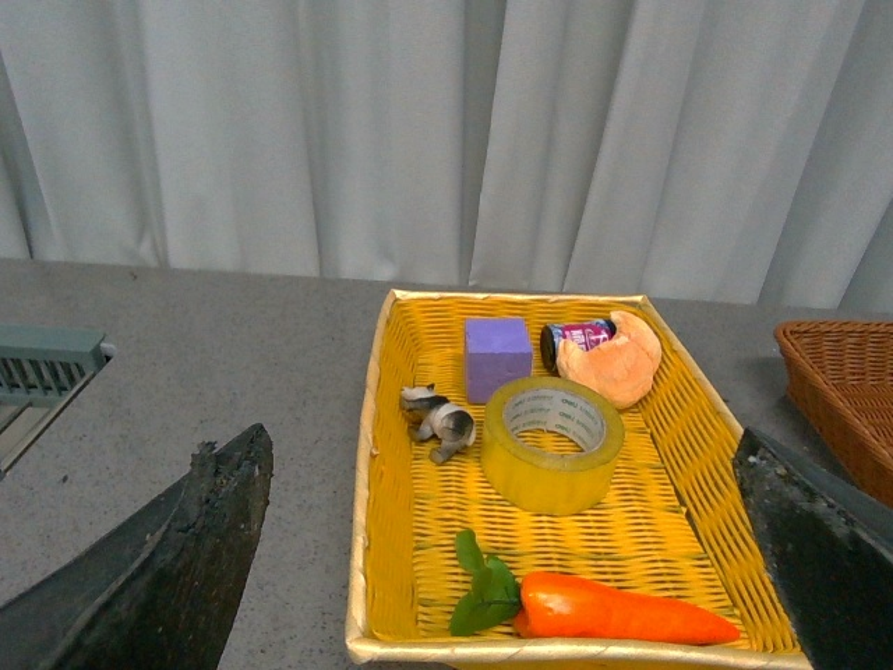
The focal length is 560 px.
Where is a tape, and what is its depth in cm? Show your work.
Position in the image: (560, 485)
Edges: (483, 437), (619, 454)
Size in pixels = sqrt((619 - 483)^2 + (454 - 437)^2) = 137 px
True size ≈ 10.2 cm
Depth = focal length * true size / size in pixels = 560 * 10.2 / 137 = 41.7 cm
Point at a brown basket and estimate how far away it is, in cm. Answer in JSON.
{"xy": [839, 362], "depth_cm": 57.8}
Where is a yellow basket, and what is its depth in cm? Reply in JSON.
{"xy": [667, 533], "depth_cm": 41.3}
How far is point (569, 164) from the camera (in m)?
0.655
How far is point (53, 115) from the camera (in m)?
0.629
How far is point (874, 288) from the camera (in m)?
0.743
